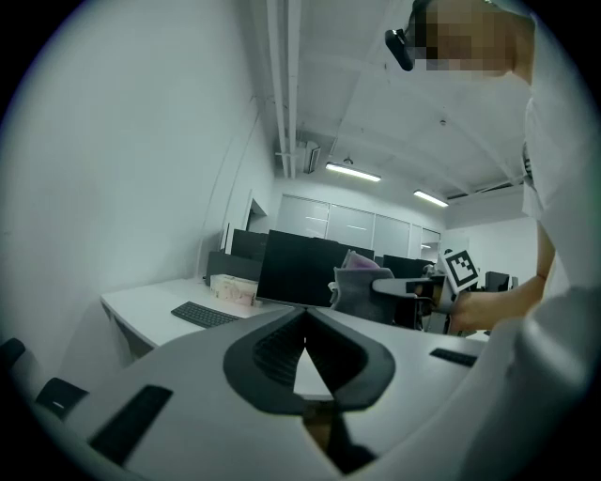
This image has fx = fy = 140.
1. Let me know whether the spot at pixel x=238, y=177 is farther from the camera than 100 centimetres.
Yes.
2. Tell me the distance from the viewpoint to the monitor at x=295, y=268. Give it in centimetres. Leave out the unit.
62.8
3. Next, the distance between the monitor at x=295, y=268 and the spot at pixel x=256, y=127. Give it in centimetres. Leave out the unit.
203.4
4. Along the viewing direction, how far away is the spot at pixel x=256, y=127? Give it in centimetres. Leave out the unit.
160.8
